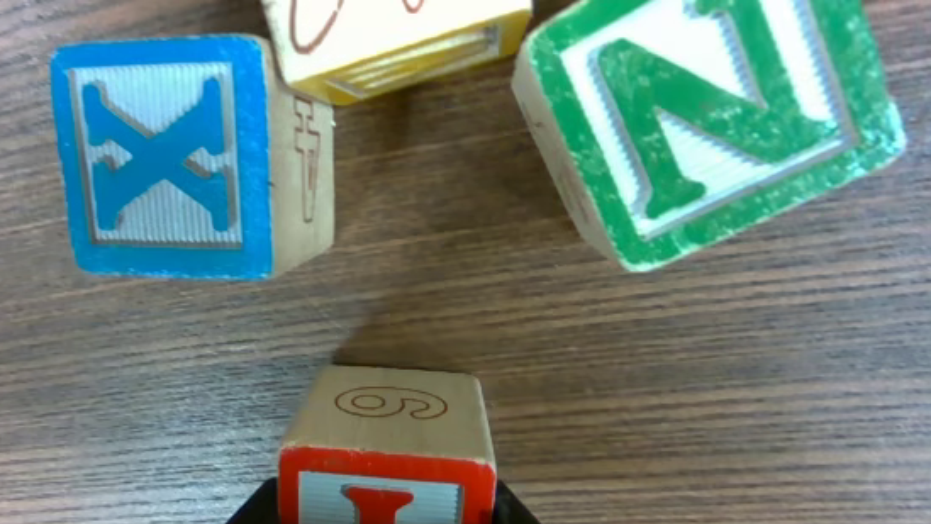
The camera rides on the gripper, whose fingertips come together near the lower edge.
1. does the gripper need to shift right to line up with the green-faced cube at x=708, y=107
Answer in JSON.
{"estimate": true}
